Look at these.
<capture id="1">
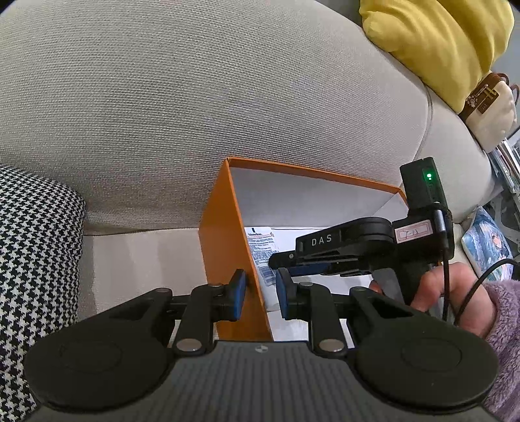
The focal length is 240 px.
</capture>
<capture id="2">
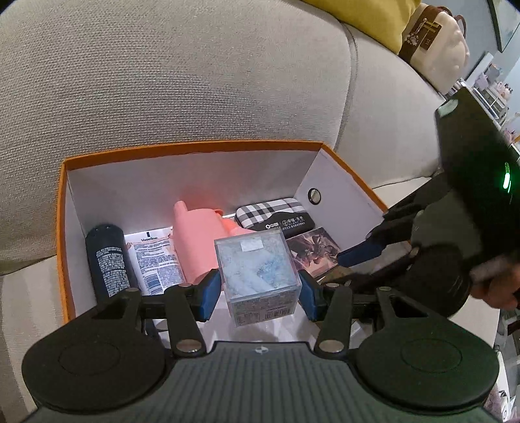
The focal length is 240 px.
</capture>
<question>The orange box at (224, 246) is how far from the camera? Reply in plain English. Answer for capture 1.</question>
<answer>That's 0.205 m.</answer>
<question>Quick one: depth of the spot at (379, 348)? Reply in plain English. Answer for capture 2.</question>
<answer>The depth is 0.053 m.</answer>
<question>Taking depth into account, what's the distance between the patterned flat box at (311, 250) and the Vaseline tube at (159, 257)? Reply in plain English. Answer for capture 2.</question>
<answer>About 0.172 m.</answer>
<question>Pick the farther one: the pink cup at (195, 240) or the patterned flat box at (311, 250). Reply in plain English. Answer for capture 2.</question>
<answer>That would be the patterned flat box.</answer>
